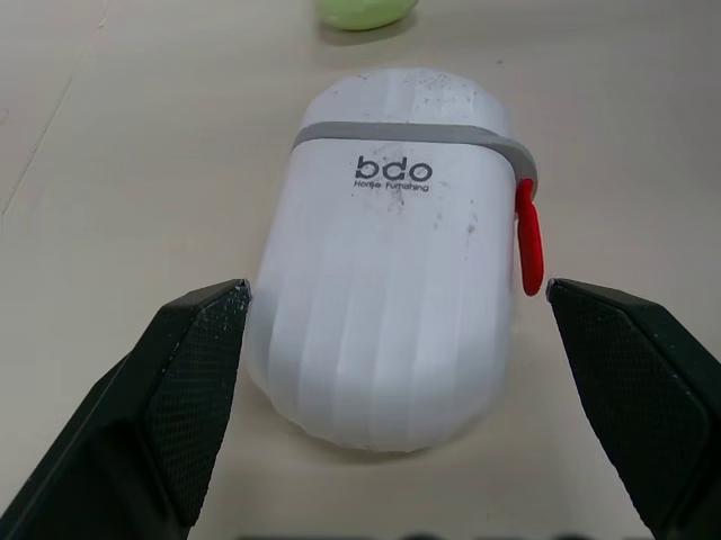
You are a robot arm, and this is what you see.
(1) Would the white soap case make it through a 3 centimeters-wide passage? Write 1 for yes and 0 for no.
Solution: 0
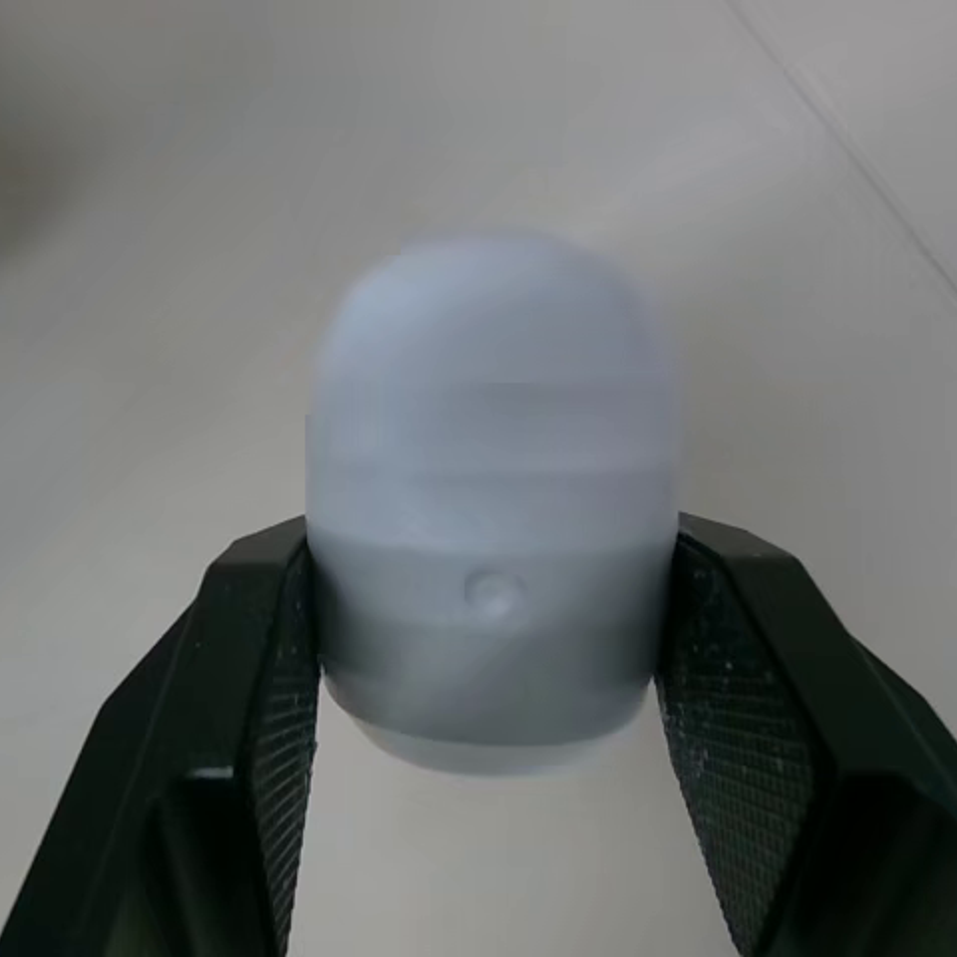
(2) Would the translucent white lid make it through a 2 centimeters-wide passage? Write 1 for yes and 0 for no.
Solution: 0
